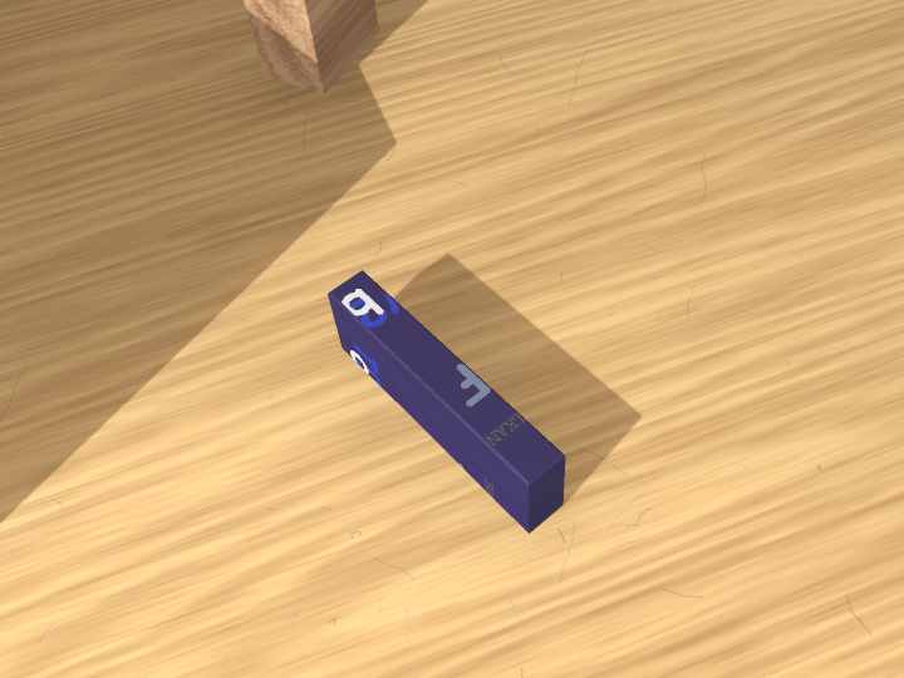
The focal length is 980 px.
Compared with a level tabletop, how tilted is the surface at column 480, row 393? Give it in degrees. 0
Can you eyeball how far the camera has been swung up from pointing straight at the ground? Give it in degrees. 37
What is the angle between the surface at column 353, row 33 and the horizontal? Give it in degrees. 90
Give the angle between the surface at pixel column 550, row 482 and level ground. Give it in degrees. 90
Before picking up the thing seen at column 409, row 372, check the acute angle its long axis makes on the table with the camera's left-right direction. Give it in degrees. 50
